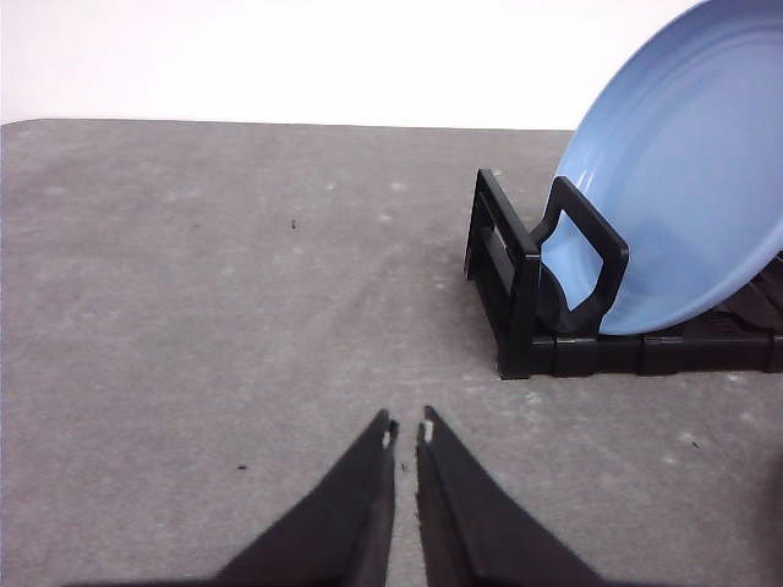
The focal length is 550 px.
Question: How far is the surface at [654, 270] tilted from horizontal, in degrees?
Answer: 63°.

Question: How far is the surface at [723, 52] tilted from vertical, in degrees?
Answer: 8°.

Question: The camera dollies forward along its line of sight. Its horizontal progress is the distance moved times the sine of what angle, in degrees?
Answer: 57°.

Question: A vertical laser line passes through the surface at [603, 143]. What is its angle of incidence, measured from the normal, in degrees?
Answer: 64°.

